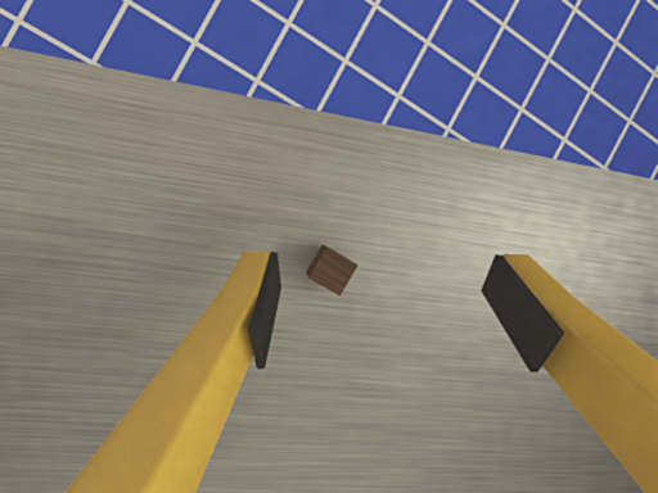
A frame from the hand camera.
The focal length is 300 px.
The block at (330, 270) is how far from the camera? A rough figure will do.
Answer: The camera is 18cm from the block at (330, 270).
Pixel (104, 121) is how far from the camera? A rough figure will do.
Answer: The camera is 18cm from pixel (104, 121).
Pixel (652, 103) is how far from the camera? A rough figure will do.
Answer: The camera is 23cm from pixel (652, 103).
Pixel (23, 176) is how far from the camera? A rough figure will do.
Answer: The camera is 17cm from pixel (23, 176).
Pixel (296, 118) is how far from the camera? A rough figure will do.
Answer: The camera is 19cm from pixel (296, 118).
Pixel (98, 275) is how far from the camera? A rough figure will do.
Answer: The camera is 18cm from pixel (98, 275).
